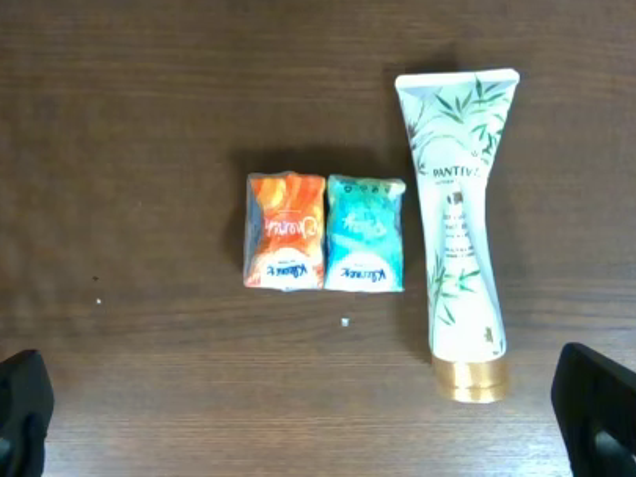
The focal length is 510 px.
Q: Suppose the orange tissue pack is pushed on its right side, camera view. Does it slide toward the tube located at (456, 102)?
(A) yes
(B) no
A: (B) no
Q: Which way should the camera pan to bring the tube to the middle of the frame: left or right?
(A) right
(B) left
A: (A) right
